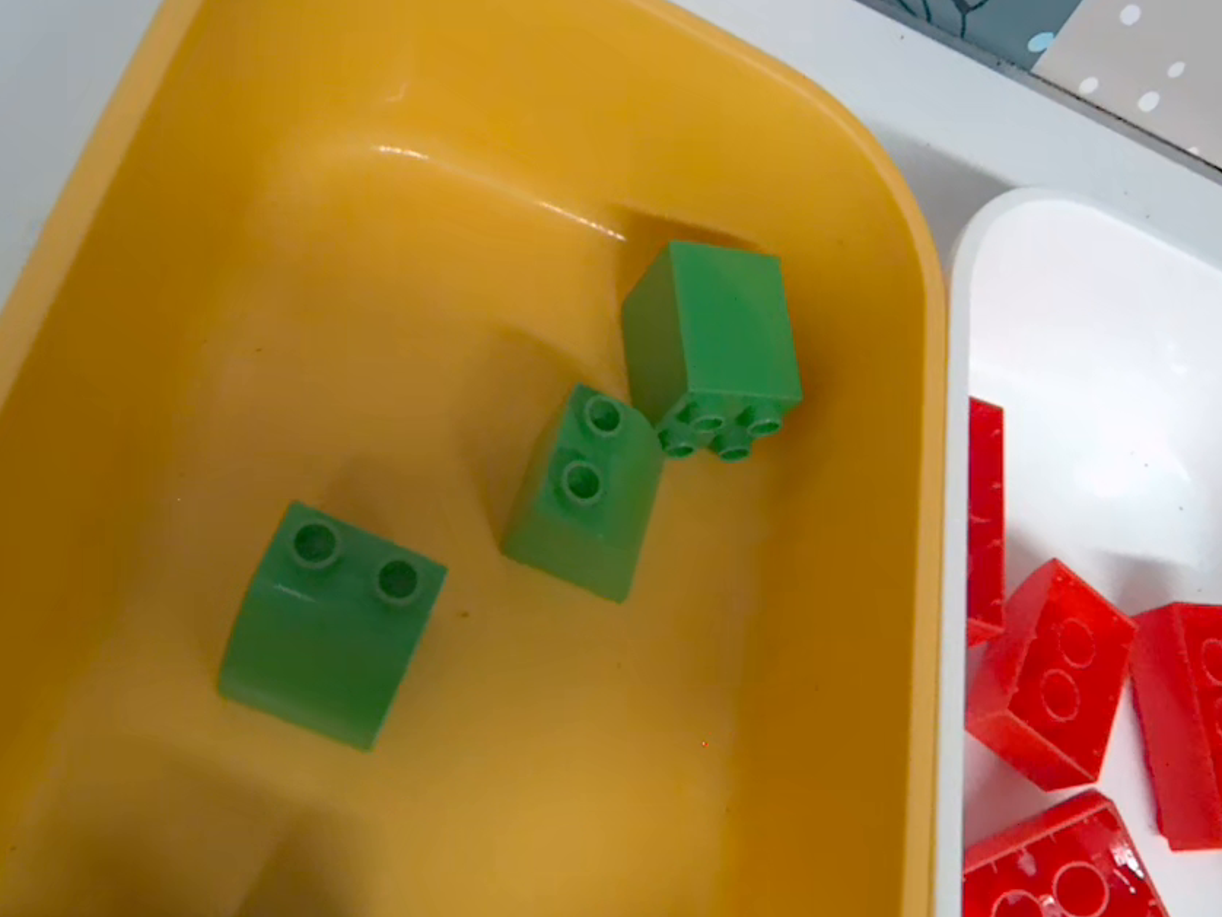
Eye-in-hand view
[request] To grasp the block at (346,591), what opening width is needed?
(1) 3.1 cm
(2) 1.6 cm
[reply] 1
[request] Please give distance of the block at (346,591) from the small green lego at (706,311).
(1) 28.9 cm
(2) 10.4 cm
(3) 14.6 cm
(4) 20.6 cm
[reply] 2
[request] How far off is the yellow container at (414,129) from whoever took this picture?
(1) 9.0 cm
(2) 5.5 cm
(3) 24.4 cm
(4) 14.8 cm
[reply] 3
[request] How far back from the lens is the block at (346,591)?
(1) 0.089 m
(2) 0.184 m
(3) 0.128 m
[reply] 2
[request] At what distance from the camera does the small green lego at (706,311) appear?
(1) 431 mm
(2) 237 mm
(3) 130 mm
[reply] 2
